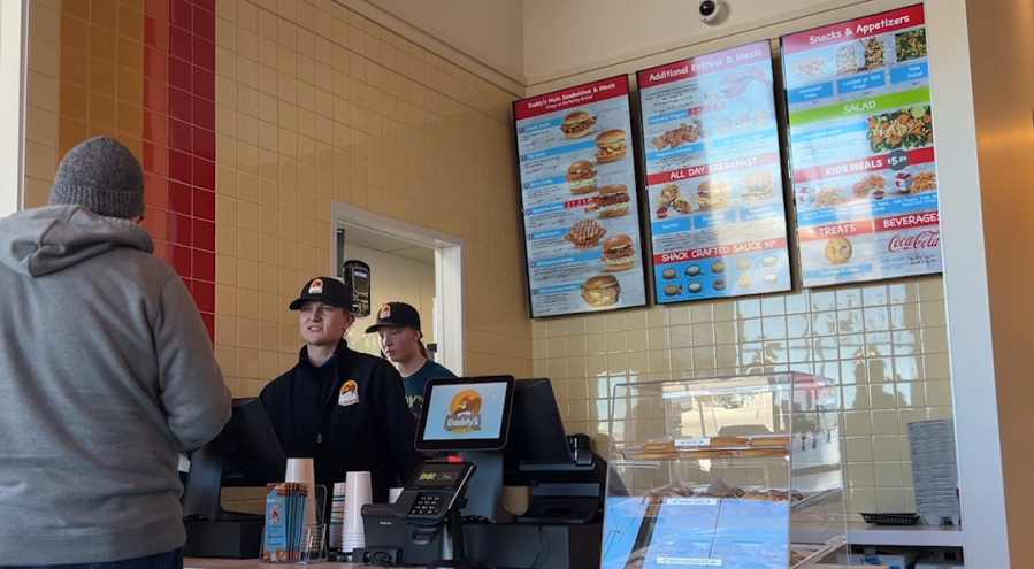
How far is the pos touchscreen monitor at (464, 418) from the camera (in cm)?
271.5
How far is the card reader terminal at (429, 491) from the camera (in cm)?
247.3
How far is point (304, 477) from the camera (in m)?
2.844
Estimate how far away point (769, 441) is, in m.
2.039
